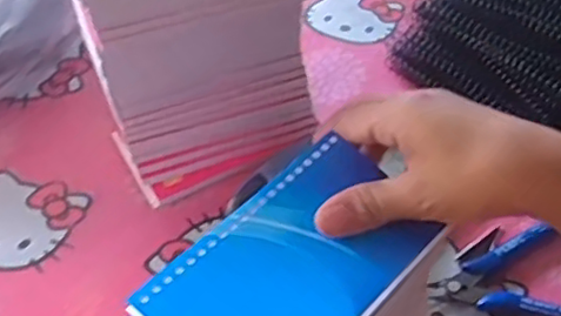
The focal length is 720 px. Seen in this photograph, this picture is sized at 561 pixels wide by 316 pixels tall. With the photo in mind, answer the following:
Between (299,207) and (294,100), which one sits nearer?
(299,207)

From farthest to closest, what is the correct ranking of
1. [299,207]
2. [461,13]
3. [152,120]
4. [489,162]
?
[461,13]
[152,120]
[299,207]
[489,162]

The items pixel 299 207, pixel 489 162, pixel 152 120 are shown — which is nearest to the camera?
pixel 489 162

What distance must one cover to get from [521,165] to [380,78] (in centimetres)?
30.2

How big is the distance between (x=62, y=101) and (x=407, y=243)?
342 mm

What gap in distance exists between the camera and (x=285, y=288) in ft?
1.09

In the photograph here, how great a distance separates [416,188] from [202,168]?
9.13 inches

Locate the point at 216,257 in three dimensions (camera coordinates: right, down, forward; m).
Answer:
(-0.028, 0.046, 0.341)

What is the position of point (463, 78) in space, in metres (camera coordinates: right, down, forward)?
(0.144, -0.063, 0.554)

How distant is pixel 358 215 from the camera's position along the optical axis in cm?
33.8

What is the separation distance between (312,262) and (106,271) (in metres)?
0.19

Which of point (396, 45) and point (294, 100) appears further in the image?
point (396, 45)

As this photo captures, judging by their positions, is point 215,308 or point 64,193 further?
point 64,193

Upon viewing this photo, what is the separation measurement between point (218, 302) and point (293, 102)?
0.23 meters

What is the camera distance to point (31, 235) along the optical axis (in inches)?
19.88

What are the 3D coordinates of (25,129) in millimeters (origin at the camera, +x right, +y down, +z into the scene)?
(-183, -21, 569)

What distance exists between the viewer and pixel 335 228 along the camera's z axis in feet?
1.11

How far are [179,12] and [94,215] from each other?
15.4cm

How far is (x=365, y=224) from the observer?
0.34m

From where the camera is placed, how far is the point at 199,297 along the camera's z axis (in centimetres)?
32.9

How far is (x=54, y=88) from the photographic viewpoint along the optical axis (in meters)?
0.59

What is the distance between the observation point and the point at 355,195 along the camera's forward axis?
340 millimetres

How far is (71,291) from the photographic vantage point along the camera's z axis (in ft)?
1.57
